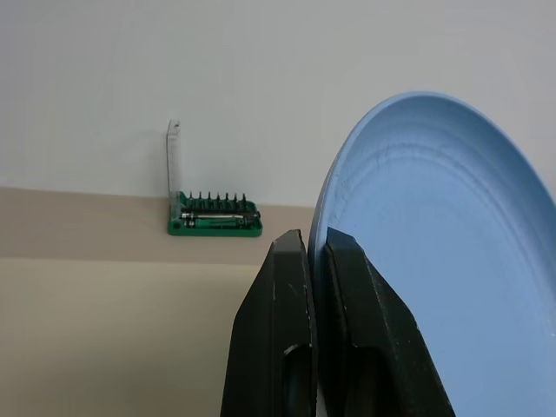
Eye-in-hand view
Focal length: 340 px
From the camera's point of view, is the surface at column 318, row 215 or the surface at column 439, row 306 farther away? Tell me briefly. The surface at column 439, row 306, I'd say.
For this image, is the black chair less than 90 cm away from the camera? The camera can't see the black chair from here.
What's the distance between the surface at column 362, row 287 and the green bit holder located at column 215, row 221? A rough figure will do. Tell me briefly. That's roughly 52 cm.
